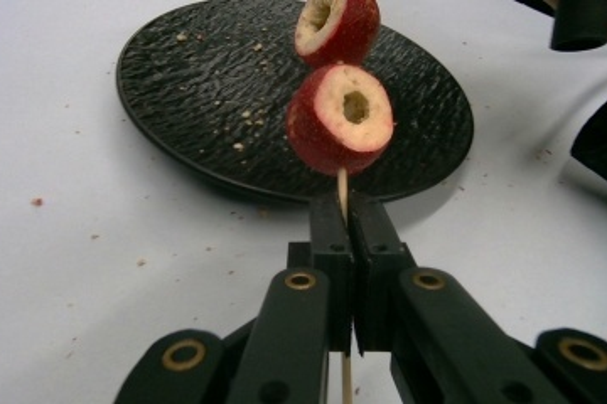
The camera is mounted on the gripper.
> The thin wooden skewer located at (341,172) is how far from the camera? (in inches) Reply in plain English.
The camera is separated from the thin wooden skewer located at (341,172) by 4 inches.
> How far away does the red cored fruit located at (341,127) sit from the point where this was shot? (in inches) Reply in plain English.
The z-distance from the camera to the red cored fruit located at (341,127) is 4 inches.
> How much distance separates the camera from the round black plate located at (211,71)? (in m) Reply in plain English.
The z-distance from the camera to the round black plate located at (211,71) is 0.22 metres.
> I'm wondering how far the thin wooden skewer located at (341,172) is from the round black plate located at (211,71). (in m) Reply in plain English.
The round black plate located at (211,71) and the thin wooden skewer located at (341,172) are 0.16 metres apart.
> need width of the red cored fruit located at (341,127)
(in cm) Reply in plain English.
The span of the red cored fruit located at (341,127) from edge to edge is 3 centimetres.
